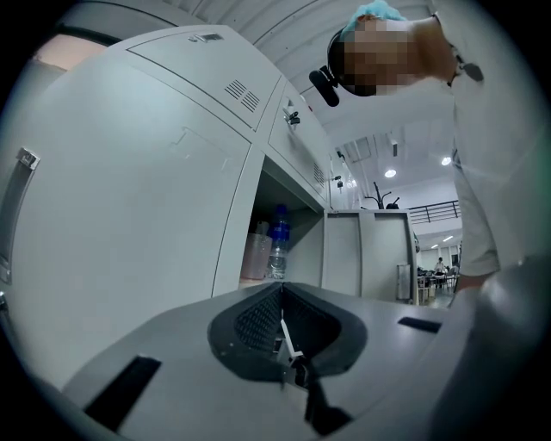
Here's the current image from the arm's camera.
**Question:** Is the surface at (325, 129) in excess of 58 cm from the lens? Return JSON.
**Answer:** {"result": true}

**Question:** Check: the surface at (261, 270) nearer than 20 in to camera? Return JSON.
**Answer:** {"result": true}

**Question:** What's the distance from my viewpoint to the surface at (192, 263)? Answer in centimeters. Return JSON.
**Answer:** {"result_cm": 10.4}

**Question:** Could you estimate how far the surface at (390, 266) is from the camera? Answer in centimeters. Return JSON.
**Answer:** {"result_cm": 26.3}

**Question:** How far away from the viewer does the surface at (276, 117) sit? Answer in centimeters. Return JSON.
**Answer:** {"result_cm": 24.8}

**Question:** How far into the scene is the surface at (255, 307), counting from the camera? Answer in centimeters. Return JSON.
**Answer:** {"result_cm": 7.1}

